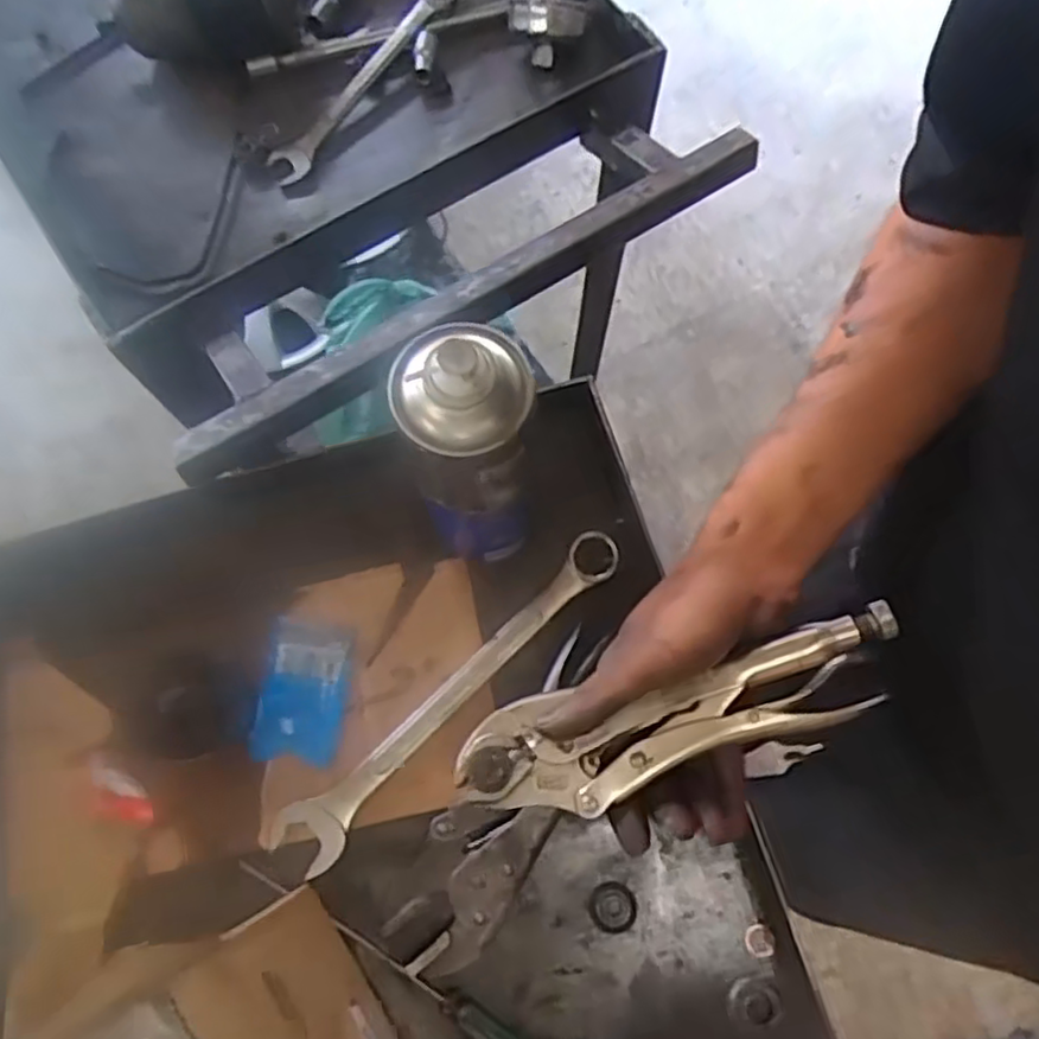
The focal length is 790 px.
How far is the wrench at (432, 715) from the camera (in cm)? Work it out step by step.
Edge pixels: (280, 845), (596, 531)
Real size across the line of sight ≈ 27.2 cm
Size in pixels = √((596 - 280)² + (845 - 531)²) = 445 px
Distance from the camera = focal length × real size / size in pixels = 790 × 27.2 / 445 = 48.3 cm
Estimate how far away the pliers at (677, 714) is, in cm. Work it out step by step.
Edge pixels: (458, 759), (890, 638)
Real size across the line of sight ≈ 21.6 cm
Size in pixels = √((890 - 458)² + (759 - 638)²) = 449 px
Distance from the camera = focal length × real size / size in pixels = 790 × 21.6 / 449 = 38.0 cm
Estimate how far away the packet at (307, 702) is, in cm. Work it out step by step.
Edge pixels: (318, 623), (292, 758)
Real size across the line of sight ≈ 8.5 cm
Size in pixels = √((318 - 292)² + (758 - 623)²) = 137 px
Distance from the camera = focal length × real size / size in pixels = 790 × 8.5 / 137 = 49.0 cm
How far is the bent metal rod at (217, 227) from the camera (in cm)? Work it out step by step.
Edge pixels: (113, 281), (261, 142)
Real size across the line of sight ≈ 15.4 cm
Size in pixels = √((261 - 113)² + (281 - 142)²) = 203 px
Distance from the camera = focal length × real size / size in pixels = 790 × 15.4 / 203 = 59.9 cm
